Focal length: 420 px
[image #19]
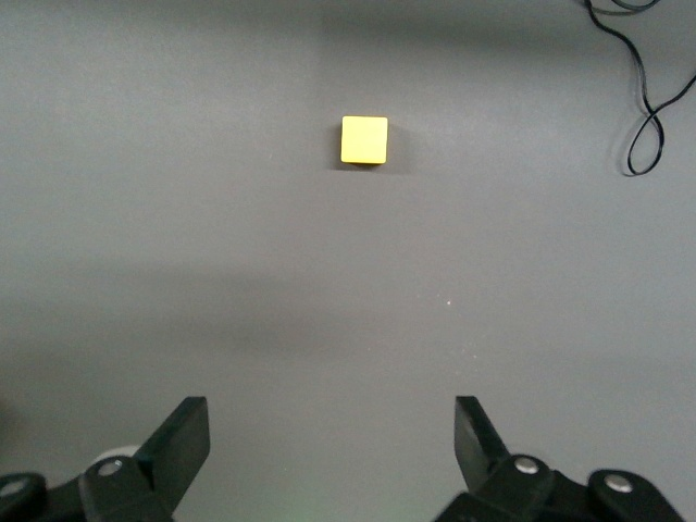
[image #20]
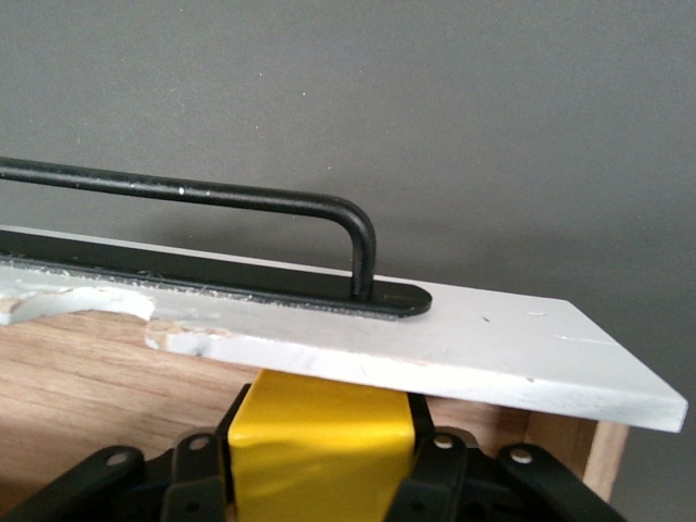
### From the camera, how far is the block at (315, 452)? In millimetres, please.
Depth: 120 millimeters.

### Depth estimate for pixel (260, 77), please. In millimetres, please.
Maybe 272 millimeters.

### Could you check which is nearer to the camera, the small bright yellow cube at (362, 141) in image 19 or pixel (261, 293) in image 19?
The small bright yellow cube at (362, 141) in image 19, I think.

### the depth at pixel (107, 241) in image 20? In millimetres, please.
That's 173 millimeters.

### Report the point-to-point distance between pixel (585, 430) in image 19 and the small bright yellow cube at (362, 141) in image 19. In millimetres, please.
Just about 507 millimeters.

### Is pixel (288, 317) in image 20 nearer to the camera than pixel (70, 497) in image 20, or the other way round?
Pixel (70, 497) in image 20 is in front.

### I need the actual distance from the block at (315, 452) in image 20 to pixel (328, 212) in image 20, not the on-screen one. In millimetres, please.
Around 74 millimeters, point to point.

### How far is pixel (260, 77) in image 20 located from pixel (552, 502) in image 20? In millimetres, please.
Close to 270 millimeters.

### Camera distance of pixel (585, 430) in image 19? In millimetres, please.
It's roughly 593 millimeters from the lens.

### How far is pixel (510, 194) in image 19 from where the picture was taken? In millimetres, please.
About 526 millimeters from the camera.

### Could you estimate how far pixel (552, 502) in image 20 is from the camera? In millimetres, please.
89 millimeters, roughly.

